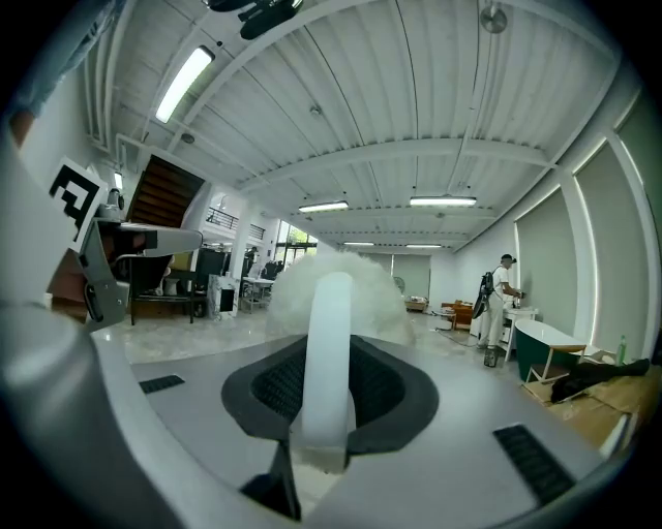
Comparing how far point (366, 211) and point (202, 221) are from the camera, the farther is point (366, 211).
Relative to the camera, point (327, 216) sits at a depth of 4.12 m.
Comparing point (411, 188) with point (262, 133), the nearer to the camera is point (262, 133).
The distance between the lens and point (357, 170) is 2.39 m.
